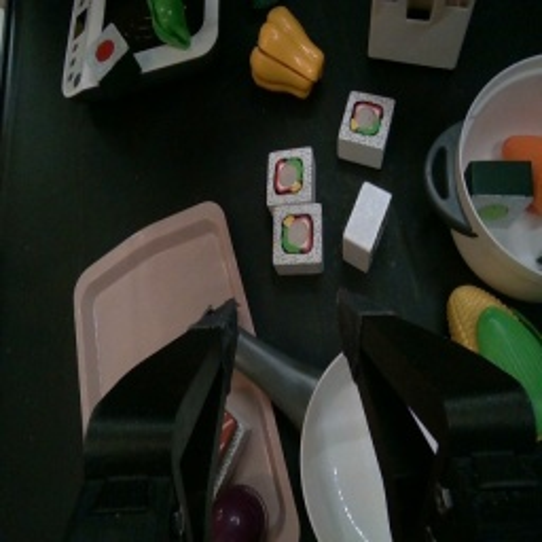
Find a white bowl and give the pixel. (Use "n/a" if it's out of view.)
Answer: (x=339, y=458)
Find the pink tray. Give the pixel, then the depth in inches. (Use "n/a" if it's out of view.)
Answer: (x=153, y=320), 11.3 inches
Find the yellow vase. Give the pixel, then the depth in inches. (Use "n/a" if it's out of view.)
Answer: n/a
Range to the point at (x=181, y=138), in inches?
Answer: 13.0 inches
